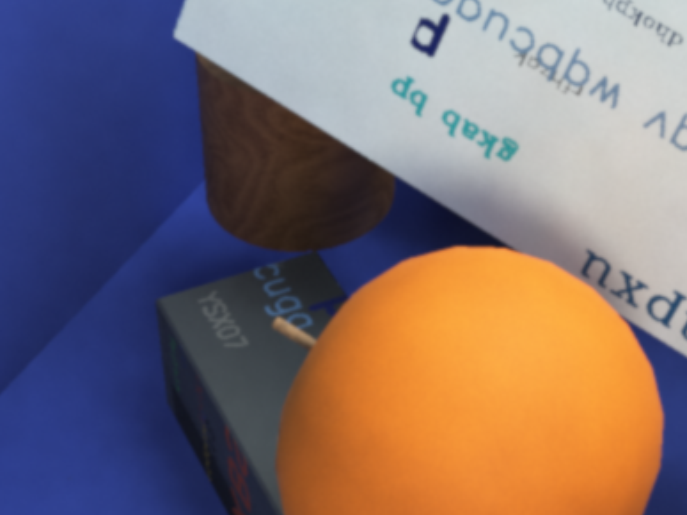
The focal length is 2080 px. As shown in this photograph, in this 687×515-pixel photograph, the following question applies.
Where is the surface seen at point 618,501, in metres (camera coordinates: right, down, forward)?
(0.050, 0.045, 0.379)

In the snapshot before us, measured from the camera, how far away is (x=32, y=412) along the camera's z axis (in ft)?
1.71

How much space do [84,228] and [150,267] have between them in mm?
30

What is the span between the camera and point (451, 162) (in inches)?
17.63

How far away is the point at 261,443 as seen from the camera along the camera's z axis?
1.514ft

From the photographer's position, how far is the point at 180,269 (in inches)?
22.17

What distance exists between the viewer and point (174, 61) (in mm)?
557

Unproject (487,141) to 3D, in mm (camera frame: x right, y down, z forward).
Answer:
(31, -25, 442)

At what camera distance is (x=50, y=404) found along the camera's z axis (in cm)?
52.5

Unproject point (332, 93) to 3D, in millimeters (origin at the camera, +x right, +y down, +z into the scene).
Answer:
(-2, -36, 454)

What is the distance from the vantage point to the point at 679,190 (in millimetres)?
425

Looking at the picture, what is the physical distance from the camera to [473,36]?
1.418 feet

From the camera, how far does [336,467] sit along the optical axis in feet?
1.24
